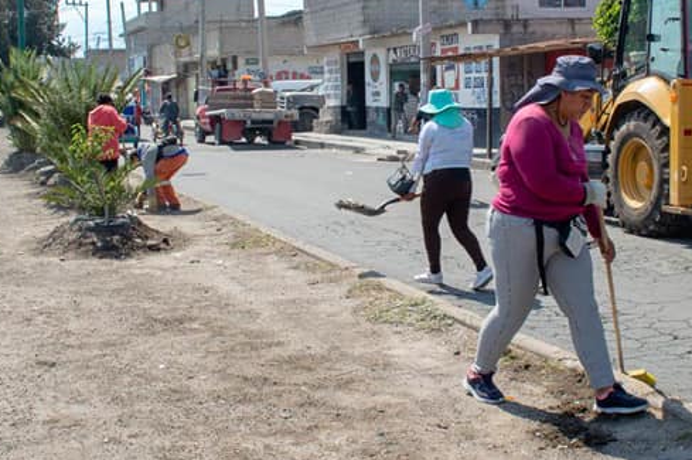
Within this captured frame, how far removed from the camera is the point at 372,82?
3544 cm

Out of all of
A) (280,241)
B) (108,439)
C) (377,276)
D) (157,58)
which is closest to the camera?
(108,439)

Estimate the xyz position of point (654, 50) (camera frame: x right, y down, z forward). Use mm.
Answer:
(3408, -1983, 11239)

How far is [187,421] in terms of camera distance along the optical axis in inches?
215

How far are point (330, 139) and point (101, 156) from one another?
20.8 metres

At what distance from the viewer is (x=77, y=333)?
7.57 meters

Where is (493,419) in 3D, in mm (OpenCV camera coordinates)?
(745, 955, 5275)

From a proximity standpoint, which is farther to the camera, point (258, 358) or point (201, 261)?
point (201, 261)

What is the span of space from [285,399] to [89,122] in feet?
29.4

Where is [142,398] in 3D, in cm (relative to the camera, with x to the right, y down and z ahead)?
(-113, 94, 590)

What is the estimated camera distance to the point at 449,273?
9.39 meters

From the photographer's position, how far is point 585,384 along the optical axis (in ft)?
18.6

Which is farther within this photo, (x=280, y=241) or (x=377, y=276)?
(x=280, y=241)

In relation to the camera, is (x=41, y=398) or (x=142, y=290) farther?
(x=142, y=290)

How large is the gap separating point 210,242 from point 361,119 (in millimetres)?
26911

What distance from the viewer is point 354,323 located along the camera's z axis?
7.46 meters

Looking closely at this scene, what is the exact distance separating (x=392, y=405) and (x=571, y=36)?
2510 cm

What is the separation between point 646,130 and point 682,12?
130 centimetres

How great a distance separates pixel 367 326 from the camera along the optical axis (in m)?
7.35

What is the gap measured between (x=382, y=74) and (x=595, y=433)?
30.2 meters

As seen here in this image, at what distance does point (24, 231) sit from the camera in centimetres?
1315

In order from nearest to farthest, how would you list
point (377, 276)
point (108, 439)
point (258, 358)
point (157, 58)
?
point (108, 439)
point (258, 358)
point (377, 276)
point (157, 58)

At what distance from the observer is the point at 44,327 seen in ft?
25.6
